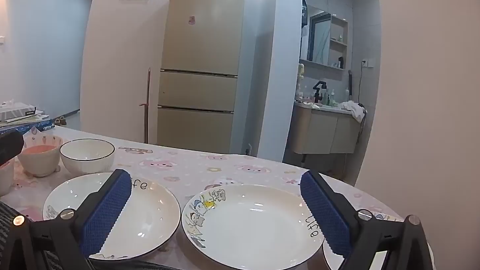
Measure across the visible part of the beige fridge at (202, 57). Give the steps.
Actual span ≈ 50.7 cm
Edges: (163, 53), (238, 61)
Span in the image = √((238 - 163)² + (61 - 53)²) = 75 px
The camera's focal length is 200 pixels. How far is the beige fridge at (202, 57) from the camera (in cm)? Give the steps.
Depth = focal length × actual span / span in the image = 200 × 50.7 / 75 = 135.2 cm
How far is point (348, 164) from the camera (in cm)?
188.7
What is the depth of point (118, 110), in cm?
175.2
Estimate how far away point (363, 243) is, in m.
0.045
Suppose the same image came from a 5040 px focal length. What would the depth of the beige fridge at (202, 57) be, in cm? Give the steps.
Depth = focal length × actual span / span in the image = 5040 × 50.7 / 75 = 3407.0 cm
